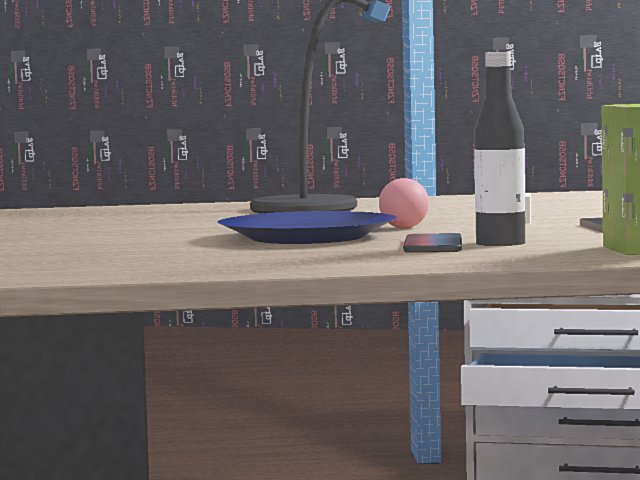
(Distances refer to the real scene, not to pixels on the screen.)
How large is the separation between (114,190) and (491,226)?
12.490 ft

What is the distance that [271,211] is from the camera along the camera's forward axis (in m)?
2.62

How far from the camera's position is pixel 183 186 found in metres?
5.76

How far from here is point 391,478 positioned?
3668 millimetres

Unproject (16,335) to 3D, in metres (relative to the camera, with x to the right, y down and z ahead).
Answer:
(-0.574, 0.180, 3.351)

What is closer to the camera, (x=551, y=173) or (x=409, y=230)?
(x=409, y=230)

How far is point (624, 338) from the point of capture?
11.177 feet

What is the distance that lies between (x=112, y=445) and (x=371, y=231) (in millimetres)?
1292

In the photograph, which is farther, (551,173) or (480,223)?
(551,173)

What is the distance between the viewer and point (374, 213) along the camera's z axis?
2335 millimetres

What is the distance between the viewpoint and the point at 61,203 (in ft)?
19.27

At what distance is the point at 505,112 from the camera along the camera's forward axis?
2.11m

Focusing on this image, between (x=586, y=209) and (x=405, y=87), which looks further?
(x=405, y=87)

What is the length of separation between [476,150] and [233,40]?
3610 millimetres

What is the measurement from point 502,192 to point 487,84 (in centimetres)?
13.1

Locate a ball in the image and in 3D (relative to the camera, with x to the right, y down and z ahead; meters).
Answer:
(404, 202), at (0.111, -0.049, 2.327)

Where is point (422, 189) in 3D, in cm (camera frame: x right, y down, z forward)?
(13.6, -6.7, 234.6)

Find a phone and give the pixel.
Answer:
(433, 242)

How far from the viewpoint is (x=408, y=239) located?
214.5cm
